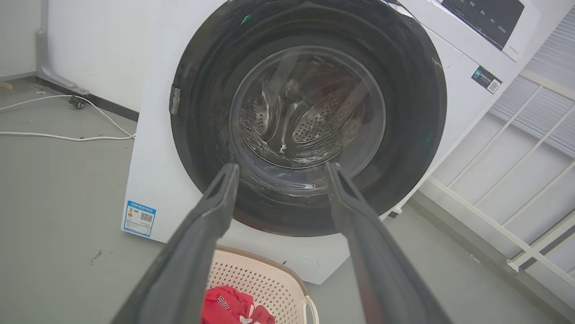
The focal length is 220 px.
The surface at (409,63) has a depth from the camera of 35 cm.
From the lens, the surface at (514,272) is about 135 cm away.
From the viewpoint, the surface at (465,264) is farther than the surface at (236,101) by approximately 86 cm.
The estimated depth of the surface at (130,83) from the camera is 94 cm.
